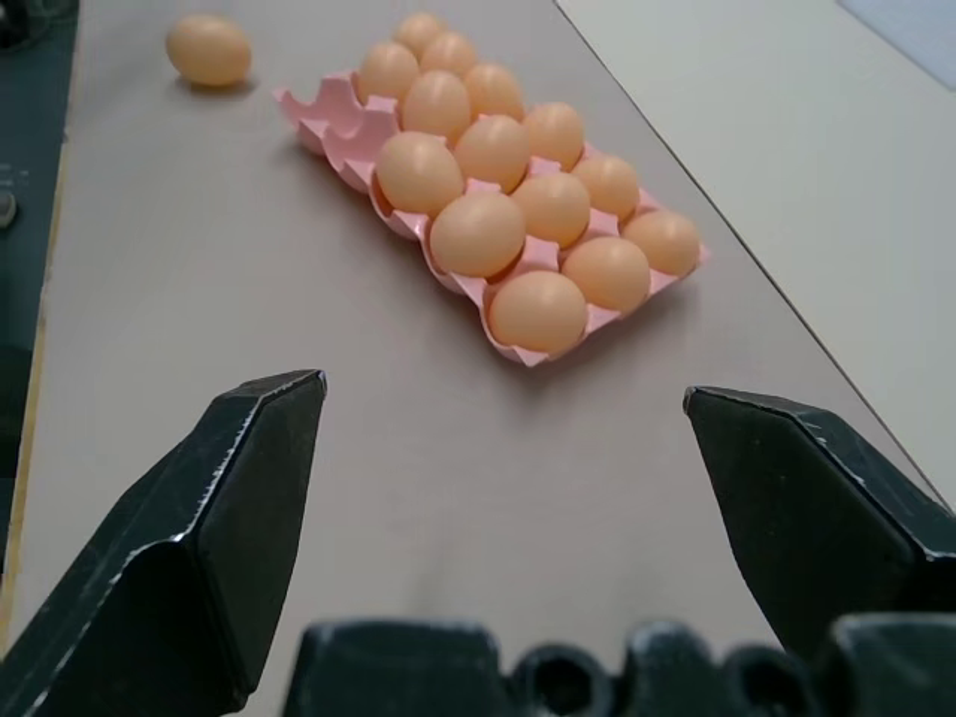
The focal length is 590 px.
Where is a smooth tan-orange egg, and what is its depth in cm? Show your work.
Pixel: (420, 178)
Endpoints: (389, 139), (443, 206)
Size in pixels = sqrt((443 - 389)^2 + (206 - 139)^2) = 86 px
Physical size ≈ 4.5 cm
Distance = focal length * physical size / size in pixels = 590 * 4.5 / 86 = 30.9 cm
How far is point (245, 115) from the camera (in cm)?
36.3
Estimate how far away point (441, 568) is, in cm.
21.7
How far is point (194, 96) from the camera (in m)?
0.366
